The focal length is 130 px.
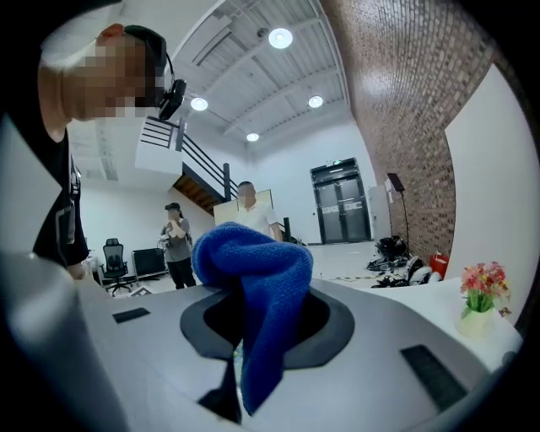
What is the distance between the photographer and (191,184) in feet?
11.201

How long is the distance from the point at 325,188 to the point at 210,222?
4828 millimetres

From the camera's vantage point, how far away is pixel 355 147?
4.198m

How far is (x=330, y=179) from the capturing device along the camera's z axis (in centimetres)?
491.0

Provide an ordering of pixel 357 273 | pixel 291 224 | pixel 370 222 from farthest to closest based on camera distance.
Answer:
pixel 291 224 → pixel 370 222 → pixel 357 273

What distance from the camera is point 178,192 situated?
3.707 m

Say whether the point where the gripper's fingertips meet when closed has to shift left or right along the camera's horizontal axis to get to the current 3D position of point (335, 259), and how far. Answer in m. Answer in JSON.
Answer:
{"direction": "right", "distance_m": 1.800}

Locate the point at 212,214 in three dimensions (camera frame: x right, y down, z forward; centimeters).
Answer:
(-224.7, 11.0, 470.2)

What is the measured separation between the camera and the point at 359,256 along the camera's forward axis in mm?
2892

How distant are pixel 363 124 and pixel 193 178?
225.77 inches

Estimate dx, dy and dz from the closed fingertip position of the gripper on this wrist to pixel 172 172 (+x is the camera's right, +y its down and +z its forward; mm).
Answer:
(-2273, -976, 2378)

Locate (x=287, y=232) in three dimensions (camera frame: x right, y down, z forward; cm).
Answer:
(61.2, 72.5, 442.3)

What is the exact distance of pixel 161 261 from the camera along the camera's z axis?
2.697 meters

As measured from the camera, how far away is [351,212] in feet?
14.801

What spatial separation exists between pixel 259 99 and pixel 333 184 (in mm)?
4649

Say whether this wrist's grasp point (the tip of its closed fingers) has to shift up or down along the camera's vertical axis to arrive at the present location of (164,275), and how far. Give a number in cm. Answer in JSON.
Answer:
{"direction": "down", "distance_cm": 175.1}

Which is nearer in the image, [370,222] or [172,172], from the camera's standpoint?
[172,172]

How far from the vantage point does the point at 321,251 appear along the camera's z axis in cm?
418.3

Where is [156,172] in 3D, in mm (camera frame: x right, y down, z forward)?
(-2523, -877, 2208)

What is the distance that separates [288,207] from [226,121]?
5.048m

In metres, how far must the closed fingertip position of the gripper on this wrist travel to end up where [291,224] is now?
5.751

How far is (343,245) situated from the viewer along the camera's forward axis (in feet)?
14.190

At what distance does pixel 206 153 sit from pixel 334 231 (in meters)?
6.179

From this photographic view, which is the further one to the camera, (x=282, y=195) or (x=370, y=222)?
(x=282, y=195)

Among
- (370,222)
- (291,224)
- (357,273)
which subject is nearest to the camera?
(357,273)

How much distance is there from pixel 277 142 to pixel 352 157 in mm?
3654
